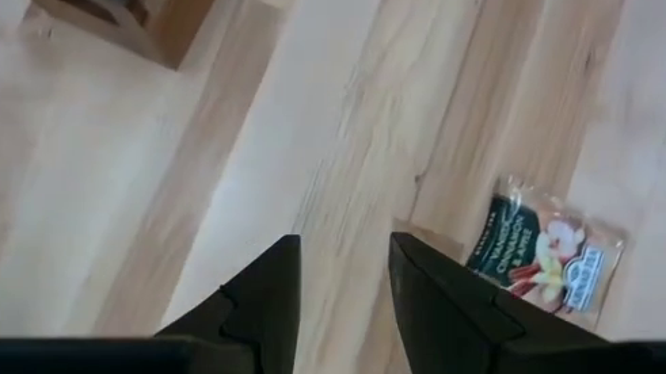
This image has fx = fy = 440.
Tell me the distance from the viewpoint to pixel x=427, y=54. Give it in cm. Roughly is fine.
About 24 cm
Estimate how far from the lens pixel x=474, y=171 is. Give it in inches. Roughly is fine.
About 9 in
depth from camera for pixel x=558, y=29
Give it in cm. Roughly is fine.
About 25 cm
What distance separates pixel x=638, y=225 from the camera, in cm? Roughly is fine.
About 25 cm
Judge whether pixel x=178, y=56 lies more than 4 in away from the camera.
Yes
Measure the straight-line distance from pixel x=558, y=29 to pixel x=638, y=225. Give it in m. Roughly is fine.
About 0.12 m
